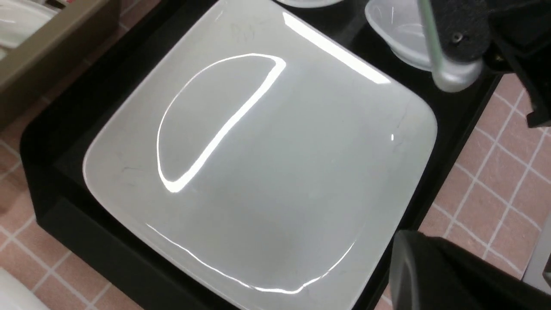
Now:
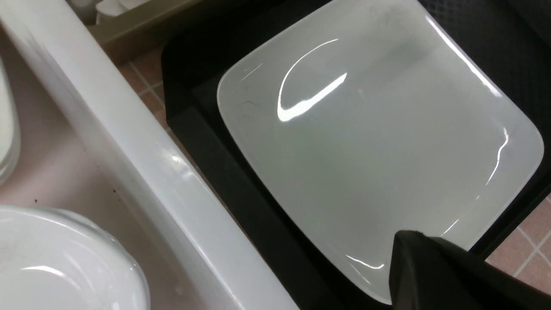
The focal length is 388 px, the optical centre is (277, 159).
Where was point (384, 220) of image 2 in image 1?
[296, 242]
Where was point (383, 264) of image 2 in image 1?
[304, 286]
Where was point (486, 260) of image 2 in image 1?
hidden
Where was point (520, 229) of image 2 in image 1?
[434, 204]
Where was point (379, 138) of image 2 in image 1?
[273, 159]
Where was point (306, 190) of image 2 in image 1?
[210, 238]
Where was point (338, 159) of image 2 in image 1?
[235, 194]
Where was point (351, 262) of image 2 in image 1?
[271, 296]
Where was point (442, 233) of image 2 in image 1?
[356, 236]
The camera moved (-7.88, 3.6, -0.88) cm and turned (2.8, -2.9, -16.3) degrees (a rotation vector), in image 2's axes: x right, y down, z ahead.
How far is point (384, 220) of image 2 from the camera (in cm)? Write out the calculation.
In image 1: (296, 242)
Lens distortion: small
With the camera's turn undone = (296, 242) rotated by (-2.8, 2.9, 16.3) degrees = (289, 267)
Shift in x = 289 - 384 = -95 px
Pixels from centre = 289 - 277 = 12 px
Depth = (focal length * move right - pixels from centre * move ahead) / shift = (388 * (-7.88) - 12 * (-0.88)) / (-95) = (-3057.44 - (-10.56)) / (-95) = -3046.88 / (-95) = 32.1 cm
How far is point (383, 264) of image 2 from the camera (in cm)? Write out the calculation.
In image 1: (304, 286)
Lens distortion: small
With the camera's turn undone = (304, 286) rotated by (-2.8, 2.9, 16.3) degrees = (284, 313)
Shift in x = 284 - 383 = -99 px
Pixels from centre = 284 - 277 = 7 px
Depth = (focal length * move right - pixels from centre * move ahead) / shift = (388 * (-7.88) - 7 * (-0.88)) / (-99) = (-3057.44 - (-6.16)) / (-99) = -3051.28 / (-99) = 30.8 cm
